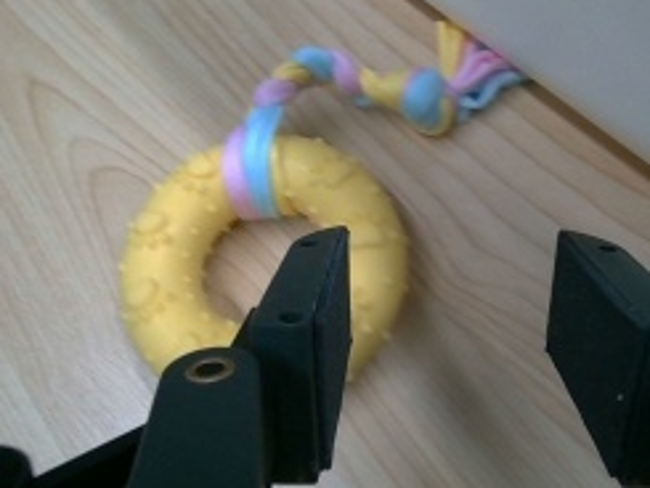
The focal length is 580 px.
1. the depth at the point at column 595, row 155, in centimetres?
15.1 cm
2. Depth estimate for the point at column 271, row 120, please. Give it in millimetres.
152 mm
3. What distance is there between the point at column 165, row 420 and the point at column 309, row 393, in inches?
0.7 in
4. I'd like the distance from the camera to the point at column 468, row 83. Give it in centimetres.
15.8 cm
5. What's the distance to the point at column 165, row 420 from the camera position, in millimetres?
63 mm
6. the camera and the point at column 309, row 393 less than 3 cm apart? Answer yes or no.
No
